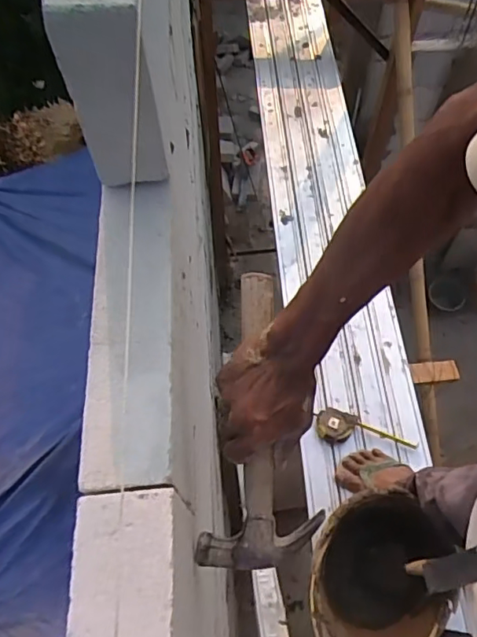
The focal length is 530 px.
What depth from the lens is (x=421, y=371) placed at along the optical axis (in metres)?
1.48

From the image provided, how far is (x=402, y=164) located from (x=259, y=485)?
341 mm

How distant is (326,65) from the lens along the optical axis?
87.19 inches

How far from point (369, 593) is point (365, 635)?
140 millimetres

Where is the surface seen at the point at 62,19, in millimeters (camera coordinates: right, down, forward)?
(-141, -240, 425)

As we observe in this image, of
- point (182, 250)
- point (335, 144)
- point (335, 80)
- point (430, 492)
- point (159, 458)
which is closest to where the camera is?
point (159, 458)

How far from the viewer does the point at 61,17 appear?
42.4 cm

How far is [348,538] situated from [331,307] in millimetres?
832

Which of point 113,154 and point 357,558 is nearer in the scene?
point 113,154

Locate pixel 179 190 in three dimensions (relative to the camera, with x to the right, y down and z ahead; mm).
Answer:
(-111, -245, 1017)

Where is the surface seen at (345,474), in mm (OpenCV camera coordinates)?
(259, 374, 1299)

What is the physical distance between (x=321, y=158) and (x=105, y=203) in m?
1.43

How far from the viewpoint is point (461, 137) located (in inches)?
14.54

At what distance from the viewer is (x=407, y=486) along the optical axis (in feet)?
3.72

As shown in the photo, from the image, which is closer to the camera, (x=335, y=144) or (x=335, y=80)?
(x=335, y=144)

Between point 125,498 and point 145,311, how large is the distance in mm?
165

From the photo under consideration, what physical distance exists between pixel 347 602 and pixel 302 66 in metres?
1.93

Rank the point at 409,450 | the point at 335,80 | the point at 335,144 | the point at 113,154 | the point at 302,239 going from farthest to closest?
the point at 335,80 → the point at 335,144 → the point at 302,239 → the point at 409,450 → the point at 113,154

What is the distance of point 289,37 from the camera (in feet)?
7.84

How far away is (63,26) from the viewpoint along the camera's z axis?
1.416 ft

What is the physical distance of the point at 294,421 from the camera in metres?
0.53

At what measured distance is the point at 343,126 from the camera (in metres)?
2.02

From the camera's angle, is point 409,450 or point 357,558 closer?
point 357,558
